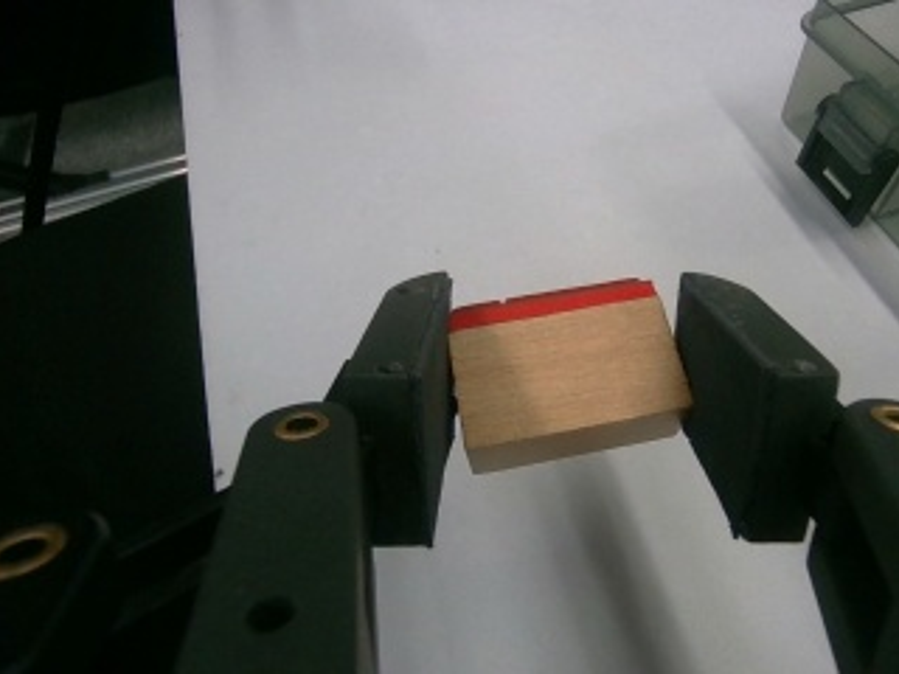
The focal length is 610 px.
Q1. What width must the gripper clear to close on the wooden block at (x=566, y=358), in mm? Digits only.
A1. 35

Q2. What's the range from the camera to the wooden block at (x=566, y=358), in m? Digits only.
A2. 0.096

